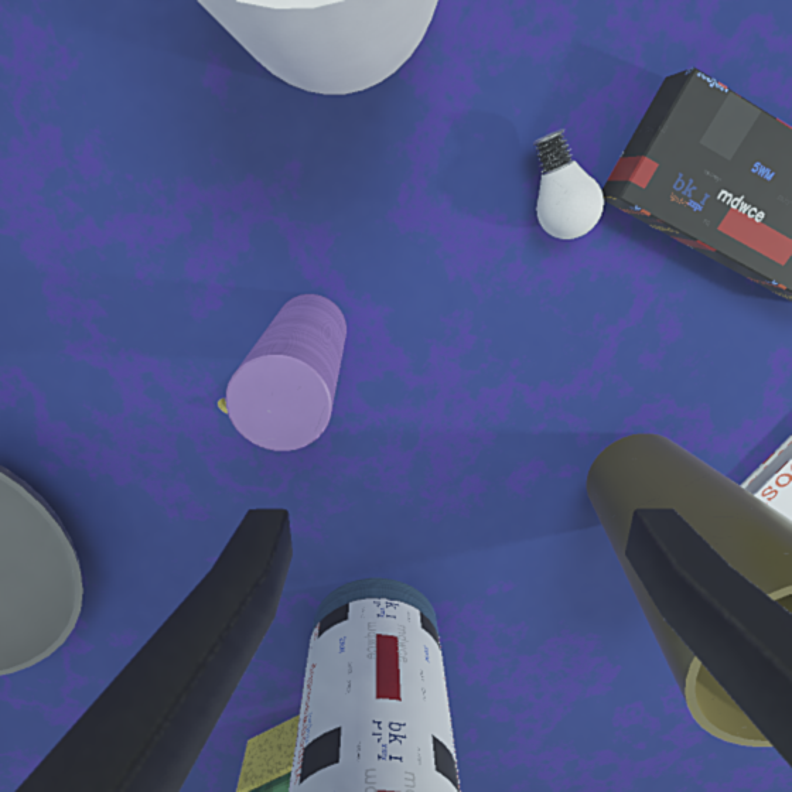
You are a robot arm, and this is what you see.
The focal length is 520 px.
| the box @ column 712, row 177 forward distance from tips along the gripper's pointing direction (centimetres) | 11.8 |
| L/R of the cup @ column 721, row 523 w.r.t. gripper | right |
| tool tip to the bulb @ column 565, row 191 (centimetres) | 13.9 |
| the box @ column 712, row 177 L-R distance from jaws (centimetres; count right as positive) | 10.0 |
